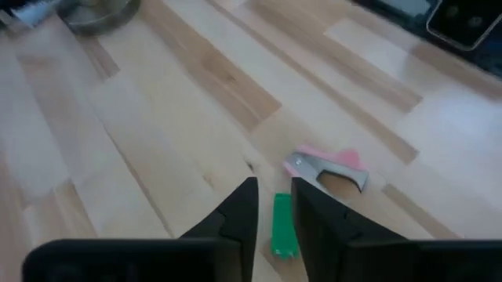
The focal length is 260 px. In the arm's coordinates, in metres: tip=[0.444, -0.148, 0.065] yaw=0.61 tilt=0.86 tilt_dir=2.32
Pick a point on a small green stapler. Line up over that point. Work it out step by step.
Small green stapler: pixel (283, 227)
Going straight down, the gripper lands at: (283, 216)
Offset right in the image ≈ -0.001 m
Offset up in the image ≈ -0.005 m
Image right, in the arm's axes = (cos(yaw), sin(yaw)) = (cos(0.61), sin(0.61)) = (0.820, 0.573)
Image up, in the arm's axes = (-sin(yaw), cos(yaw)) = (-0.573, 0.820)
Move = offset right × image right + offset up × image up = -0.001 × (0.820, 0.573) + (-0.005) × (-0.573, 0.820) = (0.002, -0.005) m
New position = tip + move = (0.444, -0.148) + (0.002, -0.005) = (0.446, -0.153) m
Length of the move = √(0.002² + (-0.005)²) = 0.005 m
Lined up to begin with (within 0.02 m)? 0.005 < 0.02, so yes
